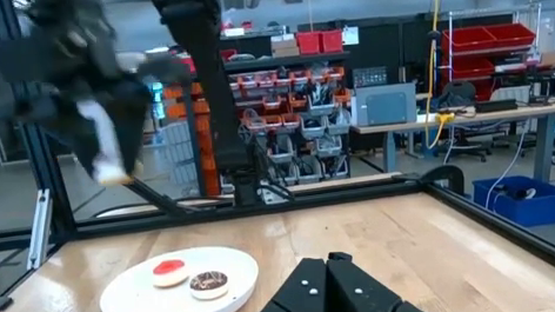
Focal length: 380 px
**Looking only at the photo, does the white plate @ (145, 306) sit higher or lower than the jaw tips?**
In the photo, the white plate @ (145, 306) appears lower than the jaw tips.

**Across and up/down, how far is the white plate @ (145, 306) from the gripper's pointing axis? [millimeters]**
Move 183 millimeters left and 227 millimeters down.

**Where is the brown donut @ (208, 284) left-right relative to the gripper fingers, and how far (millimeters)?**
107 millimeters left.

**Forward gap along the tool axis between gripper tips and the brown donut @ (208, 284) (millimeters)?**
309 millimeters along the approach axis.

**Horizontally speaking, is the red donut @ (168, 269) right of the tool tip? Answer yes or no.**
No.

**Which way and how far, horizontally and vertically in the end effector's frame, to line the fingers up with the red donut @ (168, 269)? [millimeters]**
It's 169 millimeters left and 209 millimeters down.

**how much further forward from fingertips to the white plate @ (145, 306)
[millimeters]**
About 291 millimeters.

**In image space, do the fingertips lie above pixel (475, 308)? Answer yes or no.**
Yes.

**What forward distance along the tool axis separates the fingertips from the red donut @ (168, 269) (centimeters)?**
Roughly 35.0 centimeters.

